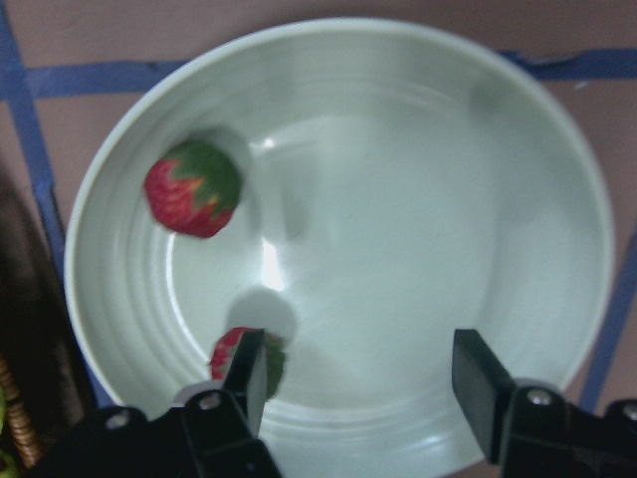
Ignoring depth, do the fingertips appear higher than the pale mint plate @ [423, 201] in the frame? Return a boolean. False
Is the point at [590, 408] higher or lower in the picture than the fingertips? Lower
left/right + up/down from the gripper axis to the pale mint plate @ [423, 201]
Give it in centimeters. right 2.4, up 4.8
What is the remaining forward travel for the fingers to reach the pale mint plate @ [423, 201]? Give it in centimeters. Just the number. 2.4
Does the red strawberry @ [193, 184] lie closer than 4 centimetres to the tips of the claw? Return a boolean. False
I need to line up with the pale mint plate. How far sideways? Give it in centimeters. right 2.4
